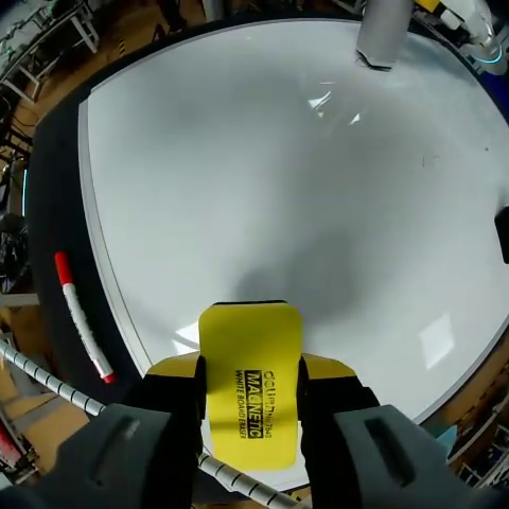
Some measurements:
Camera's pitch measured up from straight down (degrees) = 6
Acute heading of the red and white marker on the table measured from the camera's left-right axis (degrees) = 60
